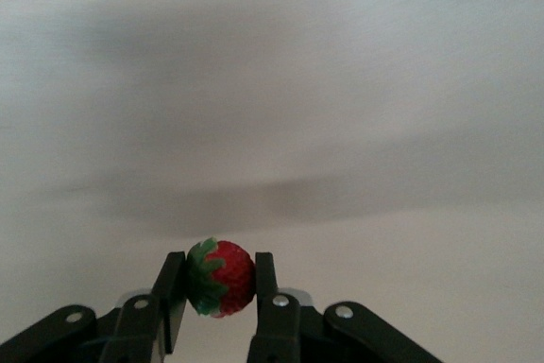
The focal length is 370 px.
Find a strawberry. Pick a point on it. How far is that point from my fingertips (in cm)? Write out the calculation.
Where the fingertips would meet: at (220, 270), depth ≈ 16.4 cm
Strawberry: at (219, 267), depth ≈ 14.6 cm
Forward = object depth − fingertip depth = 14.6 − 16.4 = -1.8 cm
Right of the fingertips ≈ 0.1 cm
Down from the fingertips ≈ -0.8 cm
Total distance = √(forward² + right² + down²) = √((-1.8)² + 0.1² + (-0.8)²) = 2.0 cm
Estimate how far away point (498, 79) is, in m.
0.179
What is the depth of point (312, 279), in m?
0.235
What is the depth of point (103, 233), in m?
0.237
